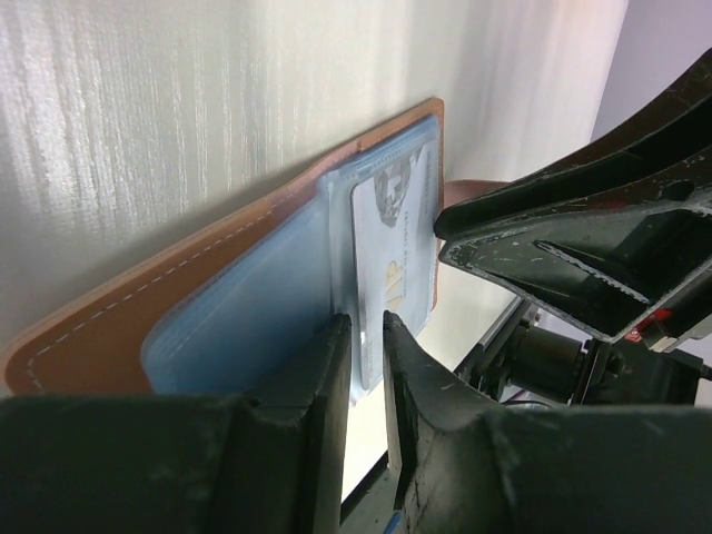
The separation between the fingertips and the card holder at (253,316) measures 53 millimetres.
